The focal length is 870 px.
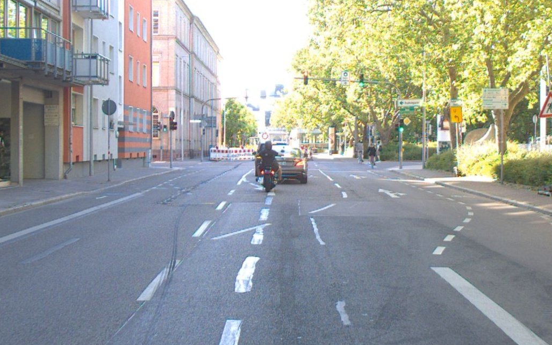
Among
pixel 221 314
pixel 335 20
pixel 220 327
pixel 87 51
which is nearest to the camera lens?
pixel 220 327

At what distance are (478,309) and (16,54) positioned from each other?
21.7 m

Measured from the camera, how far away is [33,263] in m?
11.8

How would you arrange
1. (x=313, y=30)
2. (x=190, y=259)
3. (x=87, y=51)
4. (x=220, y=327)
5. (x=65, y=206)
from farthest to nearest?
(x=313, y=30)
(x=87, y=51)
(x=65, y=206)
(x=190, y=259)
(x=220, y=327)

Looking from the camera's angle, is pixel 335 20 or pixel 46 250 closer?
pixel 46 250

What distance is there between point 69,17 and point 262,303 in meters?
28.7

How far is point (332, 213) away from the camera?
1923 cm

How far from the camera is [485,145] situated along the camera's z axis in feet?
131

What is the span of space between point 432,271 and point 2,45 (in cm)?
1997

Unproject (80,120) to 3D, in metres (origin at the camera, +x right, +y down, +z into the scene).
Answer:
(-8.52, -2.19, 38.03)

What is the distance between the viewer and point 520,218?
1870 centimetres

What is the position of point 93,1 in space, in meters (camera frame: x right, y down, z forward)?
(-7.45, -6.68, 35.59)

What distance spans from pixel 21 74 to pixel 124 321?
22490mm

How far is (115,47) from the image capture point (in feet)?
147

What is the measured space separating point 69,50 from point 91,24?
4.17m

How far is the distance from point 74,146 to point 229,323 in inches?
1170

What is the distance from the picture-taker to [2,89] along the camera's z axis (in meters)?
29.3

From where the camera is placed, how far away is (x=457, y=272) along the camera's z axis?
10.7 meters

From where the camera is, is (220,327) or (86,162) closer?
(220,327)

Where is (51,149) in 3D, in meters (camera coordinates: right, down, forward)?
(-8.90, -0.87, 34.66)

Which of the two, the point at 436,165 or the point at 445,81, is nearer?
the point at 445,81

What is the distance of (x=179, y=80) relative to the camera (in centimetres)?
7761

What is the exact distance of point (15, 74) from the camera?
28.6 m
